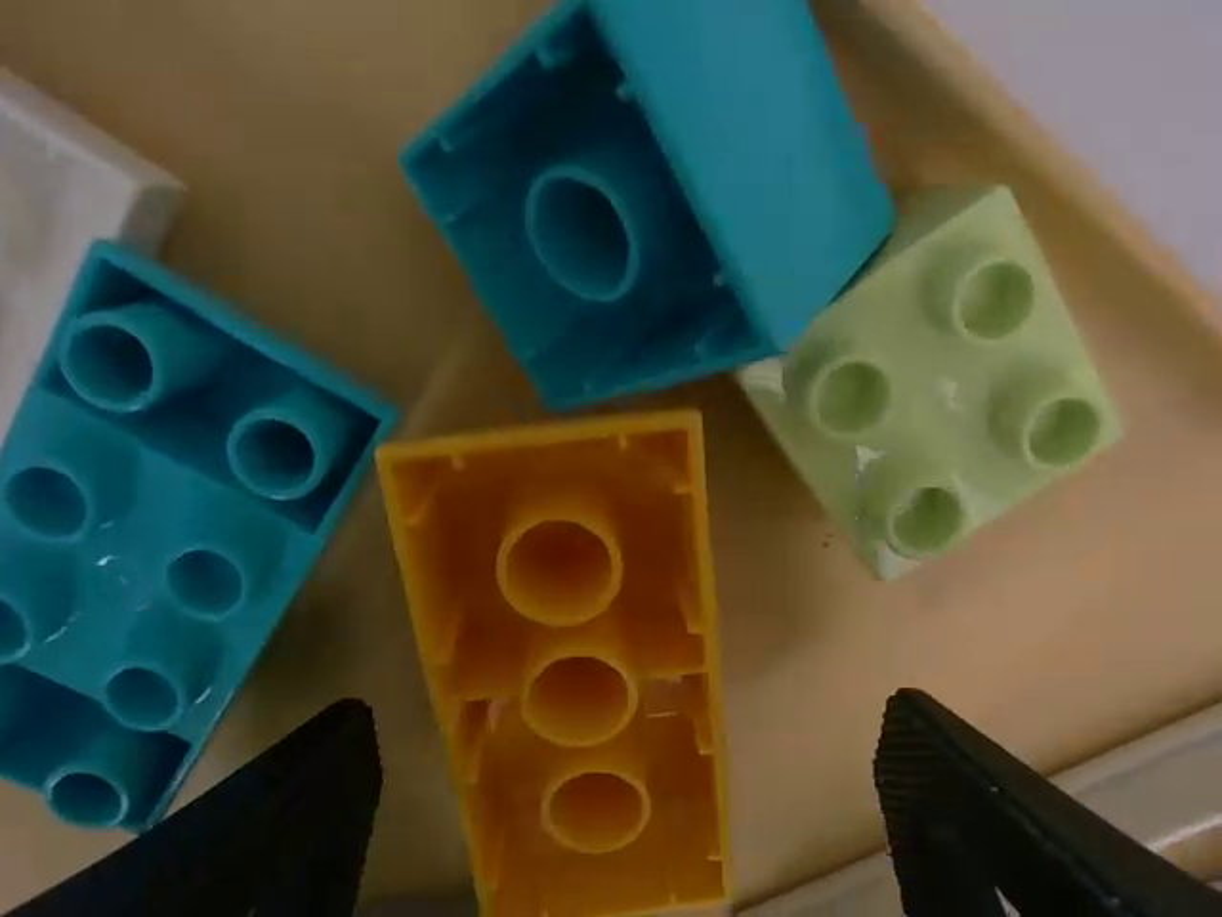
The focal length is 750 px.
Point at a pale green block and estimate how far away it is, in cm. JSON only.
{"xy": [953, 390], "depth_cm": 7.5}
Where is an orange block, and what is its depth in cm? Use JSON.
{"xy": [669, 839], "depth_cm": 9.4}
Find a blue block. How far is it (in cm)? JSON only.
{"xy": [764, 153], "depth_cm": 6.4}
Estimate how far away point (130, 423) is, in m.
0.075
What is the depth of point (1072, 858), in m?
0.057
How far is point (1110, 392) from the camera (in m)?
0.097
